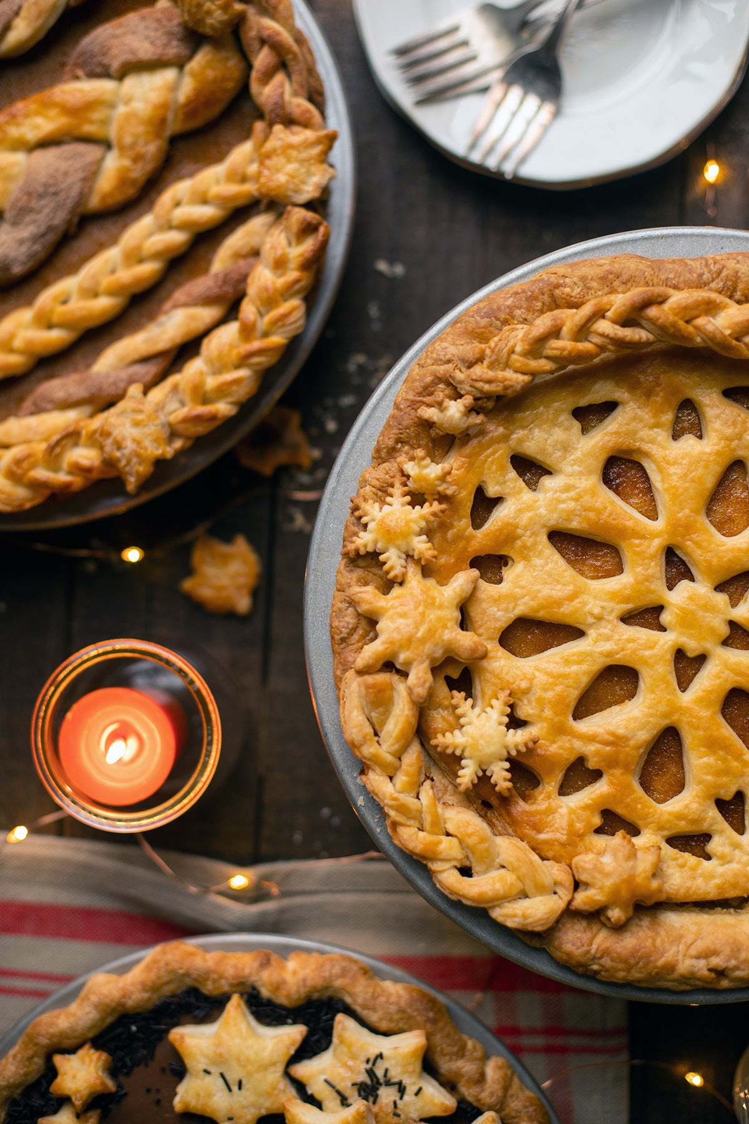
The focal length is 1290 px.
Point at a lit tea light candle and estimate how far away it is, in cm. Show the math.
Pixel: (118, 744)
Edge pixels: (67, 778), (178, 707)
Size in the image = sqrt((178 - 67)**2 + (778 - 707)**2) = 132 px
Actual size ~ 4.3 cm
Depth = focal length * actual size / size in the image = 1290 * 4.3 / 132 = 42.0 cm
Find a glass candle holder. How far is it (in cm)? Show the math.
Pixel: (123, 732)
Edge pixels: (65, 810), (182, 657)
Size in the image = sqrt((182 - 65)**2 + (810 - 657)**2) = 193 px
Actual size ~ 6.4 cm
Depth = focal length * actual size / size in the image = 1290 * 6.4 / 193 = 42.8 cm
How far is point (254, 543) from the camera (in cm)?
45.8
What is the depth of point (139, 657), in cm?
43.4
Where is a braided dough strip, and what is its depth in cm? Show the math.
Pixel: (444, 813)
Edge pixels: (341, 687), (542, 930)
Size in the image = sqrt((542 - 341)**2 + (930 - 687)**2) = 315 px
Actual size ~ 8.8 cm
Depth = focal length * actual size / size in the image = 1290 * 8.8 / 315 = 36.0 cm
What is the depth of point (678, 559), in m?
0.377
